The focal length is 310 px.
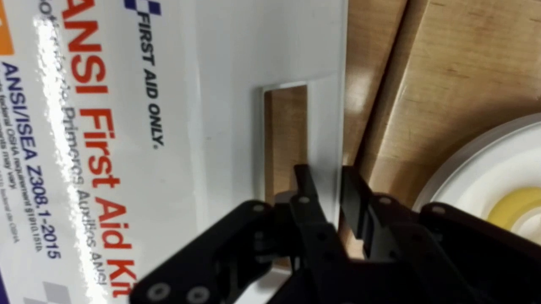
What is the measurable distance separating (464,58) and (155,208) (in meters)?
0.191

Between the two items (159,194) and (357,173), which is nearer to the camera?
(357,173)

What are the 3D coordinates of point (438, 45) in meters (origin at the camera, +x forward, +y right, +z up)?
(0.165, 0.089, 0.057)

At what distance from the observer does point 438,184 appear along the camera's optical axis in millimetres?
166

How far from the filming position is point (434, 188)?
168mm

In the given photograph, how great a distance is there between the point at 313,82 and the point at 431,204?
7.4cm

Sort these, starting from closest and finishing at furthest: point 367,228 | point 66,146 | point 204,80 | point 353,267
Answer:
point 353,267 → point 367,228 → point 204,80 → point 66,146

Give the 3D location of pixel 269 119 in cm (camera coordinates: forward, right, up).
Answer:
(17.4, -0.1, 1.9)

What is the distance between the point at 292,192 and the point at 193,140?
0.195ft

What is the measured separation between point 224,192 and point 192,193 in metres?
0.020

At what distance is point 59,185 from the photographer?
0.182m

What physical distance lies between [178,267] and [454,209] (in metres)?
0.102

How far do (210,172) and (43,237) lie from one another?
4.71 inches

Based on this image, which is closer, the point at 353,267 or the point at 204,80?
the point at 353,267

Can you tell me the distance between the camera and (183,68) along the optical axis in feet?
0.505

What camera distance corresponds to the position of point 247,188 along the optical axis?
166 millimetres

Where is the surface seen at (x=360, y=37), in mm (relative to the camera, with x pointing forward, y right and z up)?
(164, 47, 61)

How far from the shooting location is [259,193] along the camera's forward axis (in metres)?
0.168

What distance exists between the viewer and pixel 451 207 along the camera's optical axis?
0.391 feet

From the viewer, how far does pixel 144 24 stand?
5.95 inches

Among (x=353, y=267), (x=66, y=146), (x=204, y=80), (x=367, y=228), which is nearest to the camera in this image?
(x=353, y=267)

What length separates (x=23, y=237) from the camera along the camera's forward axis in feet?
0.635

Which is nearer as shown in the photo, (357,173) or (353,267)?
(353,267)
